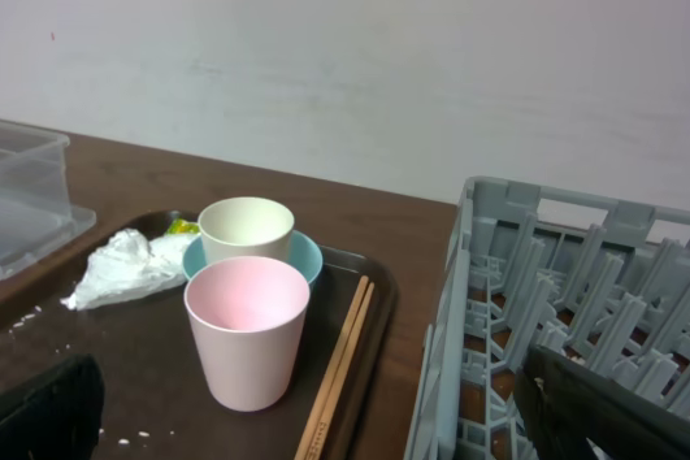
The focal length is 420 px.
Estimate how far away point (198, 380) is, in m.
0.303
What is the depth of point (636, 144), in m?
0.494
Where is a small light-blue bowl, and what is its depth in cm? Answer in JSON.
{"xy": [304, 260], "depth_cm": 37.4}
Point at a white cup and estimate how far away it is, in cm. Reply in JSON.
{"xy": [247, 222], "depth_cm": 35.7}
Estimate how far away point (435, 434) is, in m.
0.162
